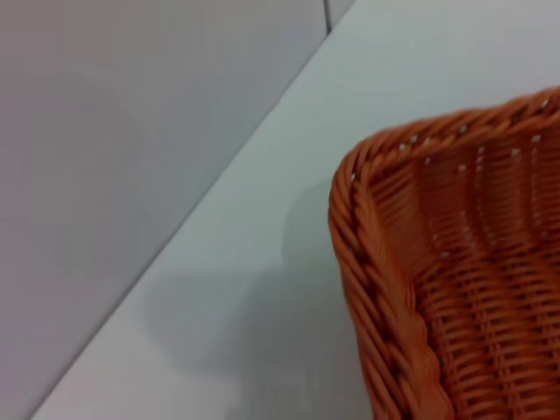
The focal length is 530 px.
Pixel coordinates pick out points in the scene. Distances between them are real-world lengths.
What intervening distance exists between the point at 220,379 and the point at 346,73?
0.22 metres

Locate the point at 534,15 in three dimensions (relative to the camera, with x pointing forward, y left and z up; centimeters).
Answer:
(37.9, -18.3, 13.9)

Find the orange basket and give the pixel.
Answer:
[438, 290]

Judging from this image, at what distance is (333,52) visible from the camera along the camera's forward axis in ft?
1.27

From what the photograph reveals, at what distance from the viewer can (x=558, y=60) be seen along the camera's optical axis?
358 millimetres

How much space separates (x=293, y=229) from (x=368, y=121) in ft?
0.32

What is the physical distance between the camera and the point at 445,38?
381 mm

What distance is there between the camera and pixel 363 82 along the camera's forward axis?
0.37 metres

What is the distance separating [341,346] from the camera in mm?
283

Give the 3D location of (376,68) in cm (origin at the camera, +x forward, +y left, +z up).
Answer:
(37.5, -7.2, 10.1)

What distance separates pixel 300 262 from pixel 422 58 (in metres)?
0.18

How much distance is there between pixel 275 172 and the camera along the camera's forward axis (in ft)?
1.10

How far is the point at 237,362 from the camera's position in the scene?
28.8 centimetres

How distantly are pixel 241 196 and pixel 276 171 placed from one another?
28 mm

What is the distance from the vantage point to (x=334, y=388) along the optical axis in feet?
0.90
